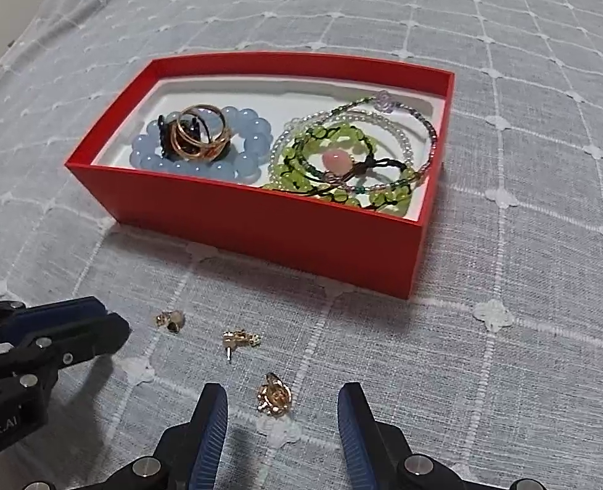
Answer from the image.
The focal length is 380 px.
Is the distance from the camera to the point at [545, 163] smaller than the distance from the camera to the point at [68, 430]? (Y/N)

N

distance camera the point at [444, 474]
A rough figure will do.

7 centimeters

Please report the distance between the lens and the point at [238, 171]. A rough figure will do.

17 centimeters

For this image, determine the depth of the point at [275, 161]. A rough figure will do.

17 centimeters

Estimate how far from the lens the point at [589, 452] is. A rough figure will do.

10 centimeters

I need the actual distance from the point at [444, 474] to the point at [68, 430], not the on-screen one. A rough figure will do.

17 centimeters

